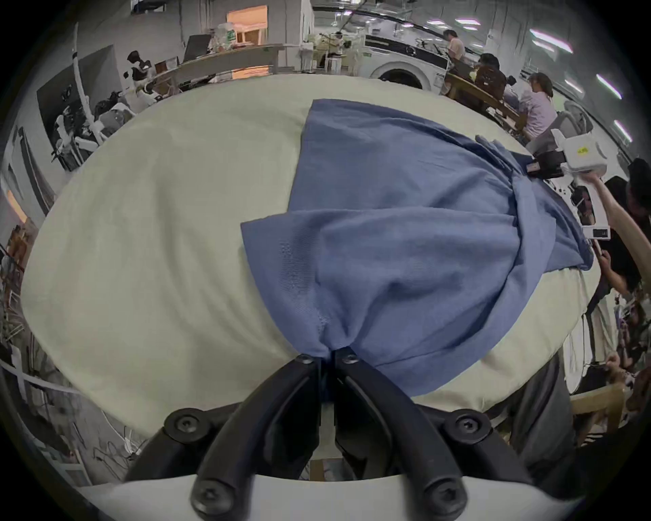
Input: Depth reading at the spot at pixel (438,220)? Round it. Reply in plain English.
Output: Estimated at 14 cm.
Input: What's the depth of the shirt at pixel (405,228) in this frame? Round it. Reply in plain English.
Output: It's about 13 cm away.
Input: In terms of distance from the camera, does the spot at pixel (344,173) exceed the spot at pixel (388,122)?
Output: no
